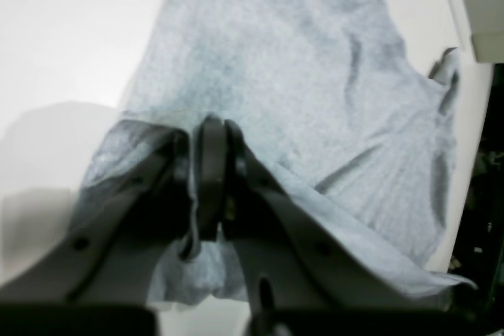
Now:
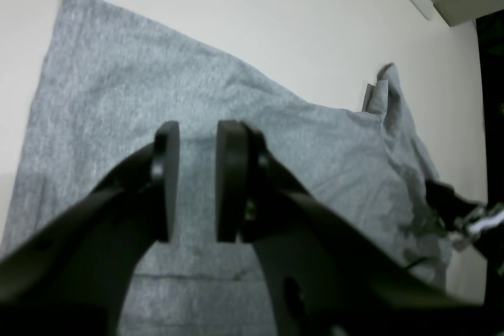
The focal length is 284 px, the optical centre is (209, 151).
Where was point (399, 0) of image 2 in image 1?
[446, 26]
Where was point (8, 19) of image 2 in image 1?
out of view
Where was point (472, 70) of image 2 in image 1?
[479, 117]
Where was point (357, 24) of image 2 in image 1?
[404, 47]
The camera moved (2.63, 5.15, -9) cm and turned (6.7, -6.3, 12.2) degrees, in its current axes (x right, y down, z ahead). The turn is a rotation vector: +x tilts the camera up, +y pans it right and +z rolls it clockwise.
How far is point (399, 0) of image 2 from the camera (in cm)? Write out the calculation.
Match in image 1: (446, 26)
Lens distortion: small
Corrected for the turn = (446, 26) rotated by (-6.7, 6.3, -12.2) degrees = (457, 2)
Shift in x = 457 − 399 = 58 px
Pixels from centre = 457 − 209 = 248 px
Depth = (focal length × move right − pixels from centre × move ahead) ÷ shift = (284 × 2.63 − 248 × (-9)) ÷ 58 = (746.92 − (-2232)) ÷ 58 = 2978.92 ÷ 58 = 51.4 cm
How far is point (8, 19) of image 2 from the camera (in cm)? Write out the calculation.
Match in image 1: out of view, so can't triangulate
Estimated depth ≈ 20.1 cm
